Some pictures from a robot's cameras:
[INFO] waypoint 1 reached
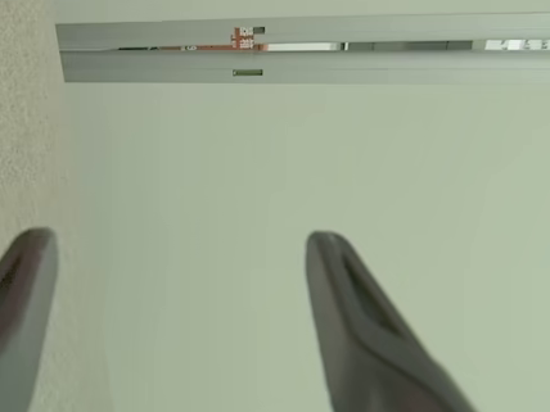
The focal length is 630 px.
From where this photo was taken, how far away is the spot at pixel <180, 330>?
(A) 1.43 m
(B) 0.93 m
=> (B) 0.93 m
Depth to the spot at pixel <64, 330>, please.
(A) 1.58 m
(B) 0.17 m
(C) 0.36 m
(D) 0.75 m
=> (C) 0.36 m
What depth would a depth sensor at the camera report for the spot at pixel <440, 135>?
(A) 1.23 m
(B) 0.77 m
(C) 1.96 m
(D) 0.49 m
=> (B) 0.77 m
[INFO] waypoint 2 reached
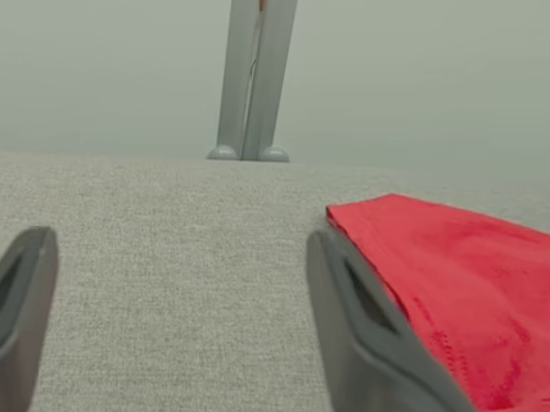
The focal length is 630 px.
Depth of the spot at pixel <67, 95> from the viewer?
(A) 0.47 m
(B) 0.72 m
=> (B) 0.72 m
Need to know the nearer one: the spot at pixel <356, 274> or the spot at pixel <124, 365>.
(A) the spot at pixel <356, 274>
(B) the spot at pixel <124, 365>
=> (A) the spot at pixel <356, 274>
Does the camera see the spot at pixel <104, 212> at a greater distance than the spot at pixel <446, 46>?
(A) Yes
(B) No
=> (B) No
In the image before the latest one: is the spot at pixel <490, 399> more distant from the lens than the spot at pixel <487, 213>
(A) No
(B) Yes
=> (B) Yes
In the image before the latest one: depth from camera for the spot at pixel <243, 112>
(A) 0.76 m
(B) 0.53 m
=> (A) 0.76 m
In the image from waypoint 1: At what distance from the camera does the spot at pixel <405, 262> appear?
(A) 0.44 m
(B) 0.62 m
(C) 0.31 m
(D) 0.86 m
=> (D) 0.86 m
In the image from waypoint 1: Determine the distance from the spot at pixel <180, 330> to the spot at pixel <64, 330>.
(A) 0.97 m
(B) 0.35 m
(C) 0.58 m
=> (C) 0.58 m
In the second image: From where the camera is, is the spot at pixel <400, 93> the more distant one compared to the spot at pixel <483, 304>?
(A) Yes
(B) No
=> (A) Yes
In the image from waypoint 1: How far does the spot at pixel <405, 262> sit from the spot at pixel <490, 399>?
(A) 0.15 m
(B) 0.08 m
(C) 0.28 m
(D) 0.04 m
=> (C) 0.28 m
